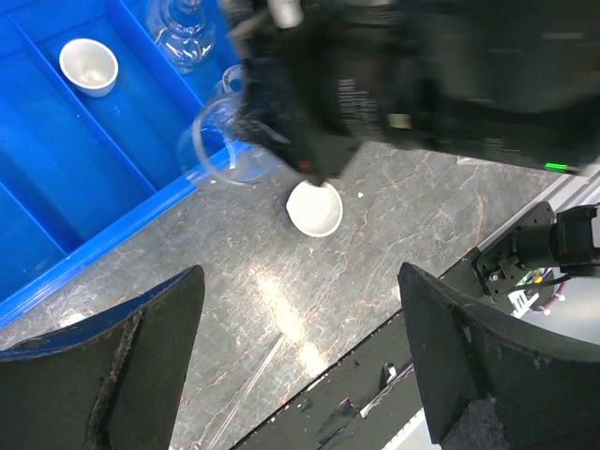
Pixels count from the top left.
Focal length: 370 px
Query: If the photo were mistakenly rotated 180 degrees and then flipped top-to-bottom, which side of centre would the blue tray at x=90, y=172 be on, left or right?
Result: right
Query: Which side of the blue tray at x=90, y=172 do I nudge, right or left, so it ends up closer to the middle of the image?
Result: left
